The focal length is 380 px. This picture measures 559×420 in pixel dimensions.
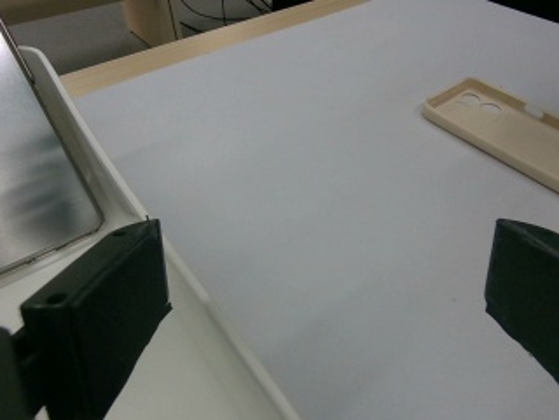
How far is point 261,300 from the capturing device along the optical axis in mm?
215

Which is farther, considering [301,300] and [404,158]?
[404,158]

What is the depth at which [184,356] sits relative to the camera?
0.20m

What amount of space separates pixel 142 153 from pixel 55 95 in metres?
0.09

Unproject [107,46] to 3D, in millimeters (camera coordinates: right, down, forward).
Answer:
(-876, -835, 1970)

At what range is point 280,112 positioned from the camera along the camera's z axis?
1.137ft

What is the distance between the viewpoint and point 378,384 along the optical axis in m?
0.18

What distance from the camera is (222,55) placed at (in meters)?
0.43

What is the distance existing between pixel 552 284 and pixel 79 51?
2.29 meters

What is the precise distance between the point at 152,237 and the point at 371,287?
0.523ft

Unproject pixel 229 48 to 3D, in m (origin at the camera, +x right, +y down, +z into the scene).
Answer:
(-0.057, -0.186, 0.439)

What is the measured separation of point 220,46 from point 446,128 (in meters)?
0.31

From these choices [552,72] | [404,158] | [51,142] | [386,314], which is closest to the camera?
[386,314]

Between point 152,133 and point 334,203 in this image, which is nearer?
point 334,203

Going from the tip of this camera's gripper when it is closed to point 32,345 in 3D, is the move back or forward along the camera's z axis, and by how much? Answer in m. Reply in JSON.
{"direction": "back", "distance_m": 0.052}

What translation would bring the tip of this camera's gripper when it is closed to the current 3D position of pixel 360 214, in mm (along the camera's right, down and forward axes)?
(42, -5, 147)

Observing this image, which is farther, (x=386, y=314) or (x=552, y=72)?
(x=552, y=72)

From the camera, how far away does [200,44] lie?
0.49 metres

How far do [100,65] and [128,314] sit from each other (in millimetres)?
465

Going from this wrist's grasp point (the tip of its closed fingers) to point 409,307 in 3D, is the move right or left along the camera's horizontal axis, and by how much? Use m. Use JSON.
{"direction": "right", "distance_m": 0.059}

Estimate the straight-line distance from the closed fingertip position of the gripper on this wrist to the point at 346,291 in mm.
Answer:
115

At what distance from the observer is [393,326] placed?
0.667ft

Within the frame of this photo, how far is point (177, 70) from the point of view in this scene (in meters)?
0.40

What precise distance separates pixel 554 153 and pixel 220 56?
33.9 centimetres

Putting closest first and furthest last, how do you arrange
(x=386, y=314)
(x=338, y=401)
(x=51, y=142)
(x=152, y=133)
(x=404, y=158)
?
(x=338, y=401) < (x=386, y=314) < (x=51, y=142) < (x=404, y=158) < (x=152, y=133)

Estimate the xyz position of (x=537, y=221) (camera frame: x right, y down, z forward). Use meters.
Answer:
(0.178, 0.008, 0.252)

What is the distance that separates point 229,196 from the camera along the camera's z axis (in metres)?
0.27
